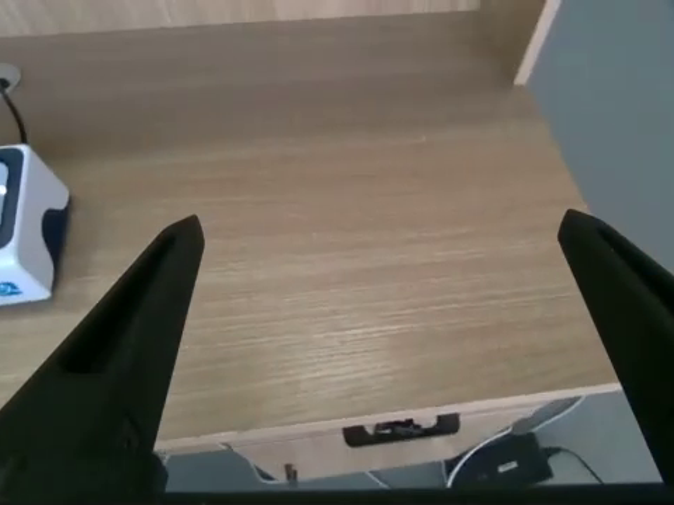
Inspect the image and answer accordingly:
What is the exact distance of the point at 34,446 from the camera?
0.204ft

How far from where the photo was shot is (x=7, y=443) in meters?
0.06

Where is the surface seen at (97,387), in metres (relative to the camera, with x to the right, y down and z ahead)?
(-0.037, 0.021, 0.072)

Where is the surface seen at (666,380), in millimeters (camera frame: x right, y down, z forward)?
(58, 23, 78)

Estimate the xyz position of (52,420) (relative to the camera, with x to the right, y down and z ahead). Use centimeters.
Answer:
(-4.1, 2.4, 6.6)

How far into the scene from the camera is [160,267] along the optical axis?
97 mm

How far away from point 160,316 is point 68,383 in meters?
0.02

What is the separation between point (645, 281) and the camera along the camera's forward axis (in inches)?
3.56

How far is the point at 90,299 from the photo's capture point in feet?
1.22

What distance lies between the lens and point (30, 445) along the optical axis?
0.06 metres

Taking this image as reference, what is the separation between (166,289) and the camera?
0.10m

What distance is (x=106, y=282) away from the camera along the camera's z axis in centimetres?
37.8

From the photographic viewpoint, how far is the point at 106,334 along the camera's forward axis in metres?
0.08
